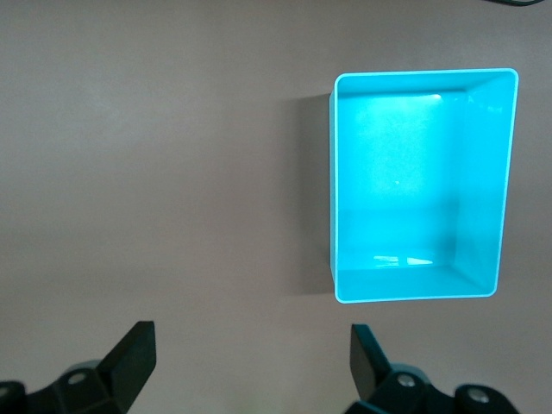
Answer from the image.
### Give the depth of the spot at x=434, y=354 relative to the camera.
Approx. 619 millimetres.

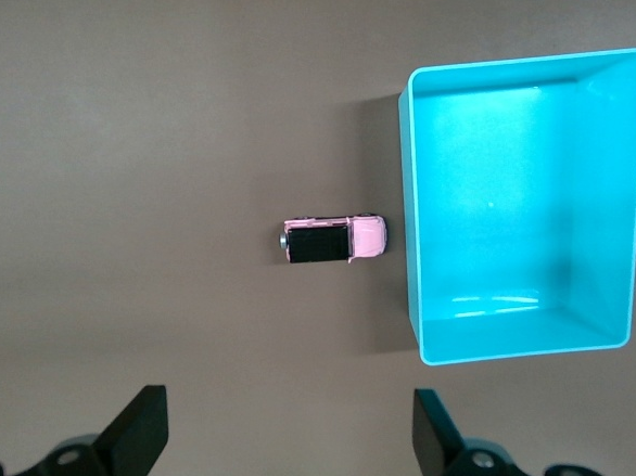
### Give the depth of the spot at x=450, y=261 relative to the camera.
Approx. 550 millimetres.

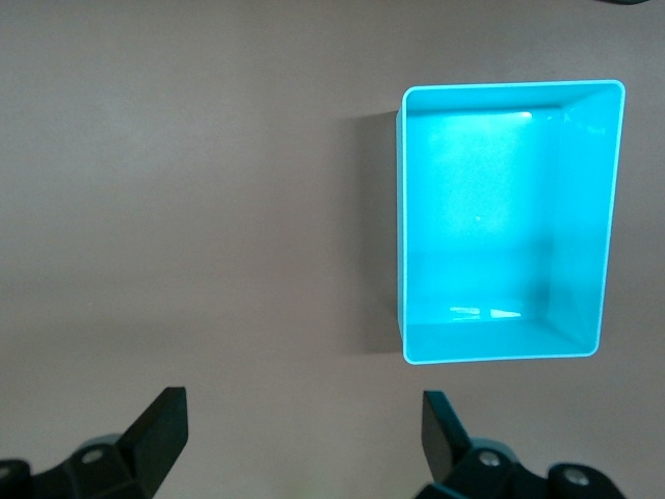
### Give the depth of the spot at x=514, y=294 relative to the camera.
Approx. 575 millimetres.

